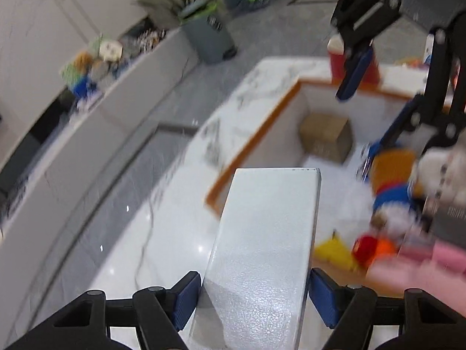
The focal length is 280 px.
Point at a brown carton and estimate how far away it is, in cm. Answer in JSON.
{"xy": [326, 138], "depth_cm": 35.8}
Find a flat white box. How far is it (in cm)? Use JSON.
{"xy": [266, 242], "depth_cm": 13.8}
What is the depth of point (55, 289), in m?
1.18
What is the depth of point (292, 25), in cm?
164.9
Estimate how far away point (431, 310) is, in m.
0.07
